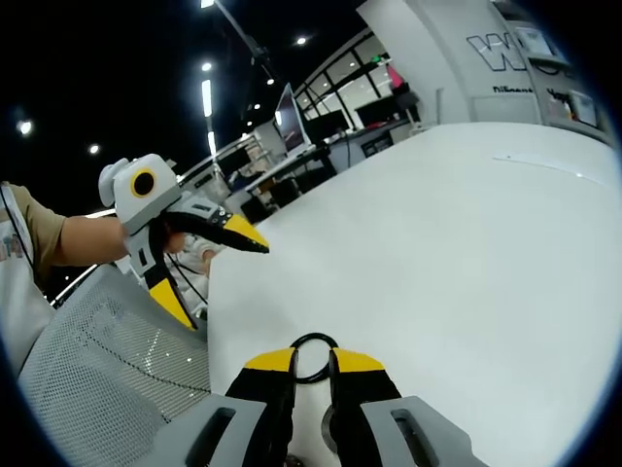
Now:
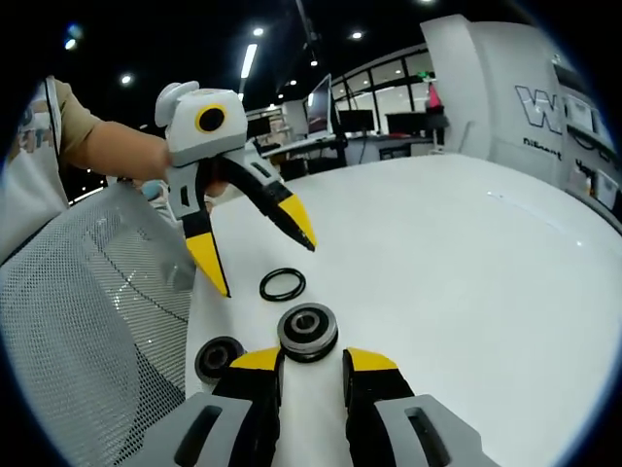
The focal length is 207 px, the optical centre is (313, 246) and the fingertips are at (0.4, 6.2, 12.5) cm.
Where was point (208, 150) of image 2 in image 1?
[152, 210]
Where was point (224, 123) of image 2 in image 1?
[155, 182]
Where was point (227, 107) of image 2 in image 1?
[153, 168]
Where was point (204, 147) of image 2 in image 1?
[148, 209]
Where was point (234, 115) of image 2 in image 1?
[161, 172]
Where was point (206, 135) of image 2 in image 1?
[145, 199]
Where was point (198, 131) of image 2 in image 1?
[138, 198]
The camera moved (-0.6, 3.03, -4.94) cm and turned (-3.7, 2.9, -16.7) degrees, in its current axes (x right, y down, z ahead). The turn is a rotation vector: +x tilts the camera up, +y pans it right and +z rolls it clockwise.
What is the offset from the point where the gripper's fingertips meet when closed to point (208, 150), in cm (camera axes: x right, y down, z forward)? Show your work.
Same point in image 1: (152, 210)
Lens distortion: too large to triangulate
Estimated depth ≈ 15.4 cm
Right of the camera ≈ -9.5 cm
Down from the camera ≈ -8.6 cm
Offset = (right, down, depth) - fingertips = (-9.5, -8.6, 15.4) - (0.4, 6.2, 12.5) = (-9.9, -14.8, 2.9) cm
If I closed now, would that point be between the fingertips? no
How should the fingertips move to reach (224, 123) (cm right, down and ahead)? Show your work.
Same point in image 1: (155, 182)
Lens distortion: too large to triangulate
Estimated depth ≈ 14.3 cm
Right of the camera ≈ -7.8 cm
Down from the camera ≈ -10.6 cm
Offset = (right, down, depth) - fingertips = (-7.8, -10.6, 14.3) - (0.4, 6.2, 12.5) = (-8.2, -16.8, 1.8) cm
If I closed now, would that point be between the fingertips? no
